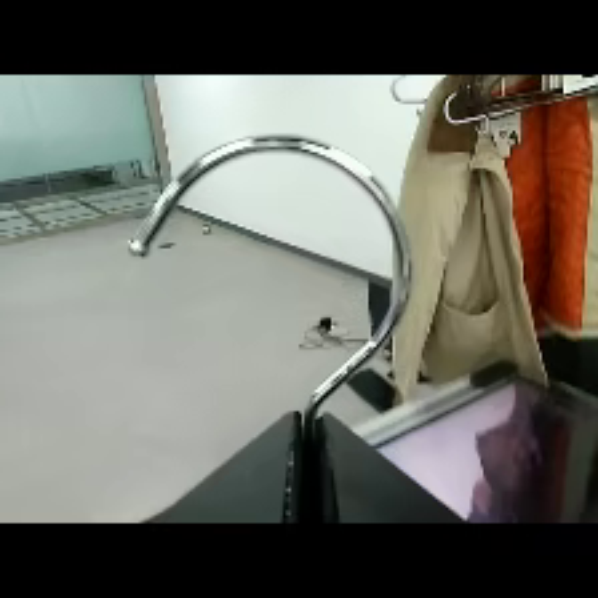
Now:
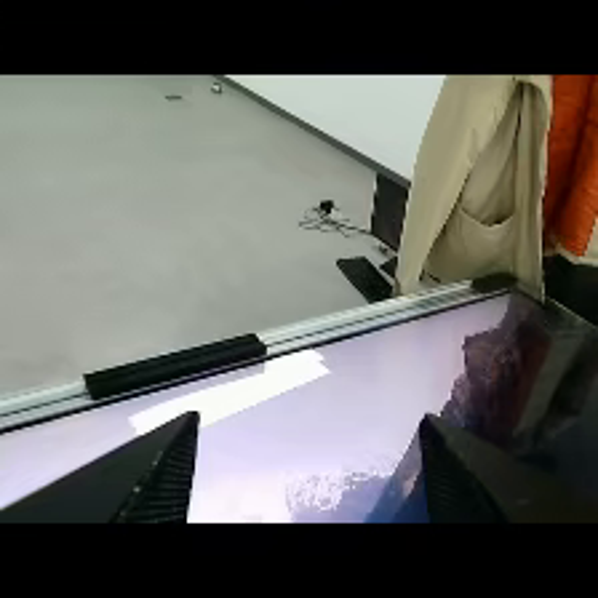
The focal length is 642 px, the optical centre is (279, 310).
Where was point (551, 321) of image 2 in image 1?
[563, 404]
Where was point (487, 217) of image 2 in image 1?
[473, 307]
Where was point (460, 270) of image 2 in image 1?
[459, 366]
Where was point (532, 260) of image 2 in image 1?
[527, 343]
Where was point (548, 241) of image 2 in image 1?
[542, 321]
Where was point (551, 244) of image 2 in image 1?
[545, 323]
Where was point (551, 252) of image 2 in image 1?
[547, 331]
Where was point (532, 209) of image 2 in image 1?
[516, 291]
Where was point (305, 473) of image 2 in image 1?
out of view
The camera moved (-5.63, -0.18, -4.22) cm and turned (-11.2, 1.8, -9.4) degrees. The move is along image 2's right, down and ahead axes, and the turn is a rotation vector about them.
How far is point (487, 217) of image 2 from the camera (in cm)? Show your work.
Match in image 1: (473, 307)
Lens distortion: small
With the camera's turn undone = (473, 307) rotated by (11.2, -1.8, 9.4) degrees = (462, 212)
Parallax in x = 462 - 487 = -25 px
Pixels from centre = 462 - 279 = 183 px
Depth = (focal length * move right - pixels from centre * move ahead) / parallax = (642 * (-5.63) - 183 * (-4.22)) / (-25) = (-3614.46 - (-772.26)) / (-25) = -2842.2 / (-25) = 113.7 cm
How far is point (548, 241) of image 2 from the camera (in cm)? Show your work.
Match in image 1: (542, 321)
Lens distortion: small
With the camera's turn undone = (542, 321) rotated by (11.2, -1.8, 9.4) degrees = (526, 237)
Parallax in x = 526 - 548 = -22 px
Pixels from centre = 526 - 279 = 247 px
Depth = (focal length * move right - pixels from centre * move ahead) / parallax = (642 * (-5.63) - 247 * (-4.22)) / (-22) = (-3614.46 - (-1042.34)) / (-22) = -2572.12 / (-22) = 116.9 cm
